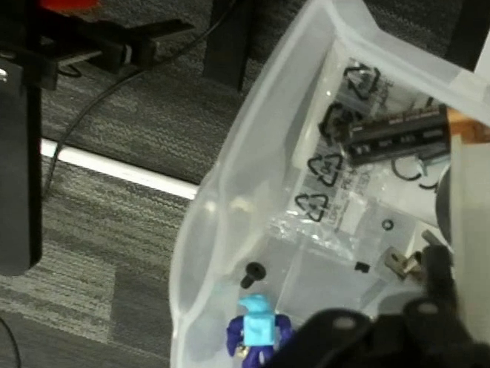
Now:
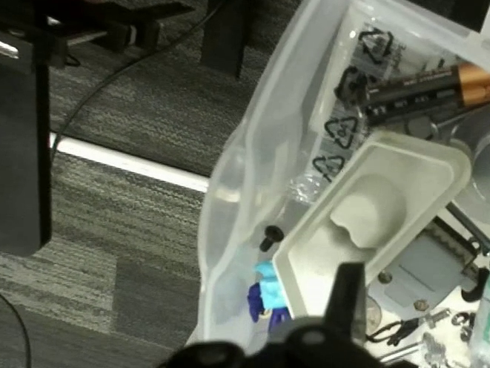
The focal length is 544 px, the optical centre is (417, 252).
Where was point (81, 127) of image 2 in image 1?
[82, 136]
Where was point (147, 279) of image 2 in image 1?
[145, 289]
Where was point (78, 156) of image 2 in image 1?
[79, 165]
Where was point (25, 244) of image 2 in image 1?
[14, 263]
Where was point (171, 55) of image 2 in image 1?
[174, 66]
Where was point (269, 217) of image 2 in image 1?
[250, 254]
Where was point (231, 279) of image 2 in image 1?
[208, 320]
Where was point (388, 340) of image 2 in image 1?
out of view
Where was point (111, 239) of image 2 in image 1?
[110, 248]
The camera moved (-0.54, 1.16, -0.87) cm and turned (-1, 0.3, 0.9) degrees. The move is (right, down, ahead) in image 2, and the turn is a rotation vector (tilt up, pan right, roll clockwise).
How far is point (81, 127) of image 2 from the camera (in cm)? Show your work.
Same point in image 1: (82, 136)
Lens distortion: small
Corrected for the turn = (82, 136) rotated by (1, -0.3, -0.9) degrees = (75, 131)
Disparity in x = 75 − 81 = -6 px, too small to triangulate
Estimated depth ≈ 115.0 cm
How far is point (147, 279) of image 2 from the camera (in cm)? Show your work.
Same point in image 1: (145, 289)
Lens distortion: small
Corrected for the turn = (145, 289) rotated by (1, -0.3, -0.9) degrees = (142, 284)
Disparity in x = 142 − 147 = -5 px, too small to triangulate
Estimated depth ≈ 134.1 cm
